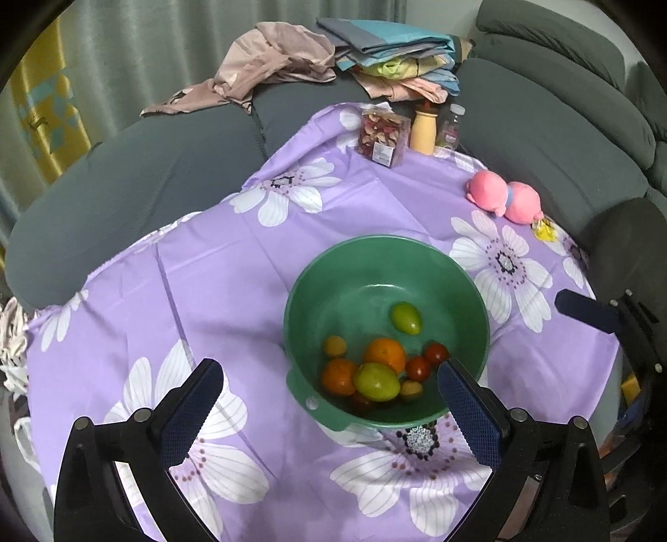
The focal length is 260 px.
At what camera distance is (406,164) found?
1.796ft

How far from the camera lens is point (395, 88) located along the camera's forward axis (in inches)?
19.19

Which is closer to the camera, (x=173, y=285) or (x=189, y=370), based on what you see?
(x=189, y=370)

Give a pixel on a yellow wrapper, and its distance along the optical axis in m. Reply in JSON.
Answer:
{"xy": [543, 229], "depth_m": 0.439}

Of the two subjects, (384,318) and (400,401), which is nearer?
(400,401)

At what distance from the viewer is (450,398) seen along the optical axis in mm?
93

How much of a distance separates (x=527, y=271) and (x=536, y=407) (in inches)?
9.81

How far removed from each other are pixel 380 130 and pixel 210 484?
0.662 m

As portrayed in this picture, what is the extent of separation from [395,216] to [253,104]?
1.264ft

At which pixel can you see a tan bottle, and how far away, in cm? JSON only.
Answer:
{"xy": [425, 127], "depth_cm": 53.8}

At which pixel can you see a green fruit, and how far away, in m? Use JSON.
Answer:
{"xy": [377, 382], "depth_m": 0.219}

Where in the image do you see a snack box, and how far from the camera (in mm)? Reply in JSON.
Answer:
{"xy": [381, 136], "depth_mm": 474}

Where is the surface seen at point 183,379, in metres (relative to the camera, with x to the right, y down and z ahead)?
(-0.172, 0.108, 0.246)

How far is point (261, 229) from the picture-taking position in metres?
0.408

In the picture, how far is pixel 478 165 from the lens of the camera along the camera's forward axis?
1.806ft

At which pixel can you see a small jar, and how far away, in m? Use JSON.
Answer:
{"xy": [450, 125], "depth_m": 0.525}

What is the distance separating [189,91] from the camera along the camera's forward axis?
0.406m

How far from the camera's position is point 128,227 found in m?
0.401

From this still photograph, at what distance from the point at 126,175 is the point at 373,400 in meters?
0.568

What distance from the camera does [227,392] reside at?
24.8 centimetres

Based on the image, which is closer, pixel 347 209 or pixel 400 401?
pixel 400 401

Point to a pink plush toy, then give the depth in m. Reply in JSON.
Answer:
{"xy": [504, 198], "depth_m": 0.416}

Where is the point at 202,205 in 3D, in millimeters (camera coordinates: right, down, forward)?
(-276, -171, 479)
